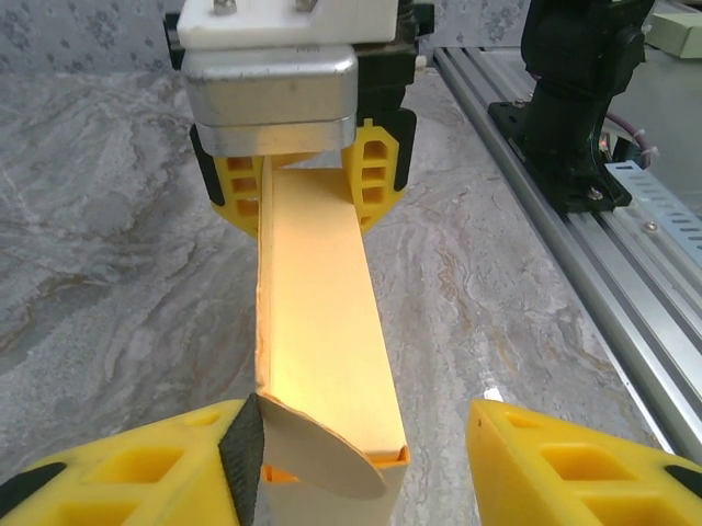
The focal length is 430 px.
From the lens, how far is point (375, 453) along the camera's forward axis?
0.117 metres

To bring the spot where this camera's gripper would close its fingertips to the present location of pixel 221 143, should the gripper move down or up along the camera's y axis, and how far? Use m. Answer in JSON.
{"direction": "up", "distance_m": 0.065}

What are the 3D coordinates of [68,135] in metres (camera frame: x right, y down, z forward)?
(-0.301, -0.134, 0.445)

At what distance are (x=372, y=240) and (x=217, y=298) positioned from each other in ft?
0.403

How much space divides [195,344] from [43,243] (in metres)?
0.167

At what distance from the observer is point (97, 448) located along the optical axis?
0.224 ft

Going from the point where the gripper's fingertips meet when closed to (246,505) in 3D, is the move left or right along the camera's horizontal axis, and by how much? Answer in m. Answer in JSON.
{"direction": "left", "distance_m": 0.023}

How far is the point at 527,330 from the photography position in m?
0.278

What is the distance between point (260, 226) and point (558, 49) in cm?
31.7

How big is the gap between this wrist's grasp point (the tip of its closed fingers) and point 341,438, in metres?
0.019

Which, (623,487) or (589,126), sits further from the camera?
(589,126)

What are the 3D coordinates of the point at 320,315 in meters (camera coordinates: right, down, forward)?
(-0.012, 0.017, 0.146)

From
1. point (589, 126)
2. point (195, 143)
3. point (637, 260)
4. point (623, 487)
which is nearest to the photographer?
point (623, 487)

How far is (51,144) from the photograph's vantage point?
433mm

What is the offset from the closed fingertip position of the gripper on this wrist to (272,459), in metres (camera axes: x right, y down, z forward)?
(-0.024, 0.018, 0.024)

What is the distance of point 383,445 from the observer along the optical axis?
0.118 m

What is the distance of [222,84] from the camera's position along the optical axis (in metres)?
0.098

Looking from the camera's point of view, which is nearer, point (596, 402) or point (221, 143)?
point (221, 143)

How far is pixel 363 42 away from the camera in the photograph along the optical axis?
105 millimetres

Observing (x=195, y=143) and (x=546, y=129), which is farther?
(x=546, y=129)

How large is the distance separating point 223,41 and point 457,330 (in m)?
0.223

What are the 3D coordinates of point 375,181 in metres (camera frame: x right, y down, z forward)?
(0.009, -0.037, 0.191)

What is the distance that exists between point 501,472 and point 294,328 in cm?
8.2

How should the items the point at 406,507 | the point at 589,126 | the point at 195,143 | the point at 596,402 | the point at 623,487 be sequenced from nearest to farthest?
the point at 623,487 < the point at 195,143 < the point at 406,507 < the point at 596,402 < the point at 589,126

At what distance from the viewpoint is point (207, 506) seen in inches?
2.55

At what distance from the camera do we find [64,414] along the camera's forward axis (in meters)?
0.230

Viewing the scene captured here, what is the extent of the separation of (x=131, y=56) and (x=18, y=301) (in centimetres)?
49.0
